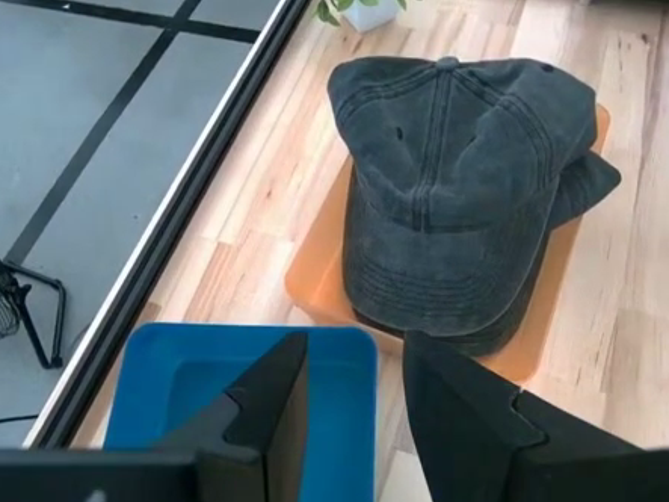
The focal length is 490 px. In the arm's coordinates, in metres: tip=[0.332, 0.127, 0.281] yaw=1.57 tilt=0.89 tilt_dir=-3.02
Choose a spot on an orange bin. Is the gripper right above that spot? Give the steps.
Orange bin: at (314, 275)
Where the gripper would land: (389, 497)
Offset right in the image ≈ -0.047 m
Offset up in the image ≈ 0.158 m
Image right, in the arm's axes = (cos(yaw), sin(yaw)) = (cos(1.57), sin(1.57)) = (0.001, 1.000)
Image up, in the arm's axes = (-sin(yaw), cos(yaw)) = (-1.000, 0.001)
Move = offset right × image right + offset up × image up = -0.047 × (0.001, 1.000) + 0.158 × (-1.000, 0.001) = (-0.158, -0.047) m
New position = tip + move = (0.332, 0.127) + (-0.158, -0.047) = (0.174, 0.080) m
Length of the move = √((-0.158)² + (-0.047)²) = 0.165 m
Lined up (within 0.02 m)? 0.165 ≥ 0.02, so no
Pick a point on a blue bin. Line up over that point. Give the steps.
Blue bin: at (186, 359)
Where the gripper would land: (389, 497)
Offset right in the image ≈ -0.163 m
Offset up in the image ≈ 0.108 m
Image right, in the arm's axes = (cos(yaw), sin(yaw)) = (cos(1.57), sin(1.57)) = (0.001, 1.000)
Image up, in the arm's axes = (-sin(yaw), cos(yaw)) = (-1.000, 0.001)
Move = offset right × image right + offset up × image up = -0.163 × (0.001, 1.000) + 0.108 × (-1.000, 0.001) = (-0.108, -0.163) m
New position = tip + move = (0.332, 0.127) + (-0.108, -0.163) = (0.224, -0.036) m
Length of the move = √((-0.108)² + (-0.163)²) = 0.196 m
Lined up before moving (within 0.02 m)? 0.196 ≥ 0.02, so no
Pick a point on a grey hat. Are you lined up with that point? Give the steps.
Grey hat: at (468, 135)
Where the gripper would land: (389, 497)
Offset right in the image ≈ 0.076 m
Offset up in the image ≈ 0.223 m
Image right, in the arm's axes = (cos(yaw), sin(yaw)) = (cos(1.57), sin(1.57)) = (0.001, 1.000)
Image up, in the arm's axes = (-sin(yaw), cos(yaw)) = (-1.000, 0.001)
Move = offset right × image right + offset up × image up = 0.076 × (0.001, 1.000) + 0.223 × (-1.000, 0.001) = (-0.223, 0.076) m
New position = tip + move = (0.332, 0.127) + (-0.223, 0.076) = (0.109, 0.203) m
Length of the move = √((-0.223)² + 0.076²) = 0.236 m
Lined up (within 0.02 m)? 0.236 ≥ 0.02, so no
